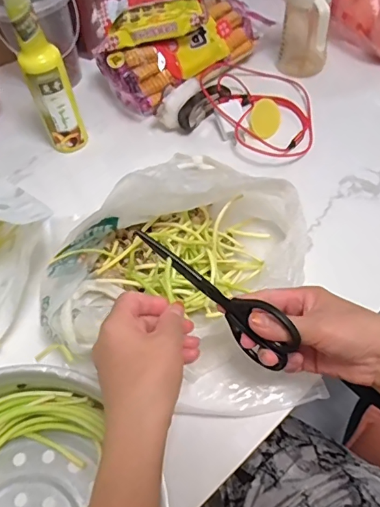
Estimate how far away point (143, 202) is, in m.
0.43
